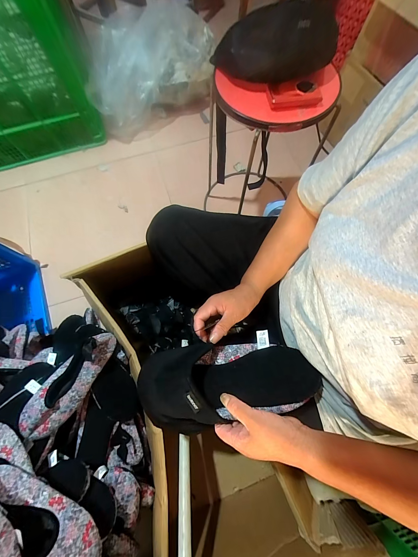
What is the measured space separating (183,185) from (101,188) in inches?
16.76

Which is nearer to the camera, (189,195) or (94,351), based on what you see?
(94,351)

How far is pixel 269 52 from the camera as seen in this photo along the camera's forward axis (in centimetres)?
50.2

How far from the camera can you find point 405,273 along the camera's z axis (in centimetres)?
21.4

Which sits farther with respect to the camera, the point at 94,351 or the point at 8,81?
the point at 8,81

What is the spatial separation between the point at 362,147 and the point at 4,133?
137.1 cm

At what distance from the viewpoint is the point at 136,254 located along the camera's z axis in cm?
61.8

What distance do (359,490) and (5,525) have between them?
0.51m

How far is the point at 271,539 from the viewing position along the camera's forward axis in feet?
1.65

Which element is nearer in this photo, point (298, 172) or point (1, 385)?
point (1, 385)

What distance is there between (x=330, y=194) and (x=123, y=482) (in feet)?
2.27

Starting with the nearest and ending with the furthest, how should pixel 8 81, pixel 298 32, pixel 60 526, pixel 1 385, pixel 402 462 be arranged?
pixel 402 462
pixel 60 526
pixel 298 32
pixel 1 385
pixel 8 81

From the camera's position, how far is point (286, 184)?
1.05m

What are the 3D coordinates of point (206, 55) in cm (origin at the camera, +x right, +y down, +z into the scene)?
(-1.3, -108.0, 112.0)

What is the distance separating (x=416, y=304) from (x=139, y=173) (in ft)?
4.05

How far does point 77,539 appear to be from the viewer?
39.9 centimetres

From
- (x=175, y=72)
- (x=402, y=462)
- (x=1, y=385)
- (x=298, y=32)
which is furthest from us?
(x=175, y=72)

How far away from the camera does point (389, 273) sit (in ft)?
0.74

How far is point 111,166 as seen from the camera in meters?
1.10

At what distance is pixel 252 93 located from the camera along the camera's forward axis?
1.766 feet

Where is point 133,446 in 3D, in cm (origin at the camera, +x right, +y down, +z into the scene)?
(-18.9, 42.0, 57.6)

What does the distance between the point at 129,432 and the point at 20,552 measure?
0.824 feet

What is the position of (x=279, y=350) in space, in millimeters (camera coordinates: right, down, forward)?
(118, 121, 390)
